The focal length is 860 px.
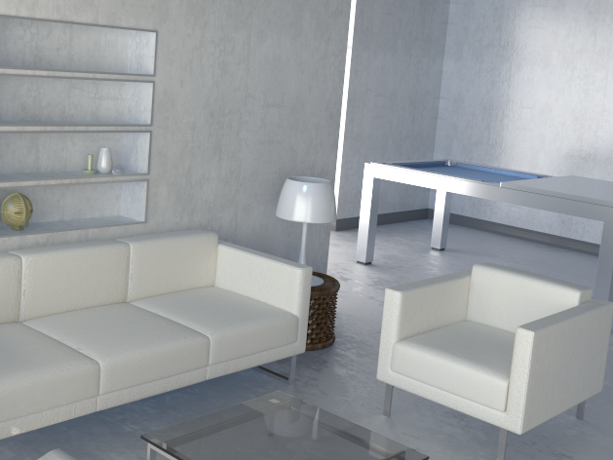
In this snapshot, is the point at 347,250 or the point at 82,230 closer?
the point at 82,230

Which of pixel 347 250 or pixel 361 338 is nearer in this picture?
pixel 361 338

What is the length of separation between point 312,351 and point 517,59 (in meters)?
4.85

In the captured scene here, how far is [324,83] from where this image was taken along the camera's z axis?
529cm

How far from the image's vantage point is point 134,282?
166 inches

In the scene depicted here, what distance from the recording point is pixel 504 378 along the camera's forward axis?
3.59m

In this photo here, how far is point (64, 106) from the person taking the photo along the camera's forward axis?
4234 mm

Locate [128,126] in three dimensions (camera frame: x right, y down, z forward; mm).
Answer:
(-887, -516, 4273)

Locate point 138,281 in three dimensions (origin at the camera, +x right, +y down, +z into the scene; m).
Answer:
(-0.82, 0.25, 4.22)

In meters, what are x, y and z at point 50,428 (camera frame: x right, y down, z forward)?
(-1.06, 0.82, 3.61)

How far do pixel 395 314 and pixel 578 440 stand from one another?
1.00 m

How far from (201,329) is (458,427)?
125 centimetres

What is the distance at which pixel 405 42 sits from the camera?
28.0ft

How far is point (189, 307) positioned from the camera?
163 inches

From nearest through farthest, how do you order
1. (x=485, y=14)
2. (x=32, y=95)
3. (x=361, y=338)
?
(x=32, y=95)
(x=361, y=338)
(x=485, y=14)

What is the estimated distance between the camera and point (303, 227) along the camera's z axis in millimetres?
4895

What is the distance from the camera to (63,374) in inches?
129

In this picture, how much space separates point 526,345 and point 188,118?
2.12 m

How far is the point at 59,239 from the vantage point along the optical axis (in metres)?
4.12

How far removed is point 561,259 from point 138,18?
500 centimetres

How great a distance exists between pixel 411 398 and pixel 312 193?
121 cm

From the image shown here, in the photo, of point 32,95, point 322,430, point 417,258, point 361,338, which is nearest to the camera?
point 322,430

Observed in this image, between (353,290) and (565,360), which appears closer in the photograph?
(565,360)
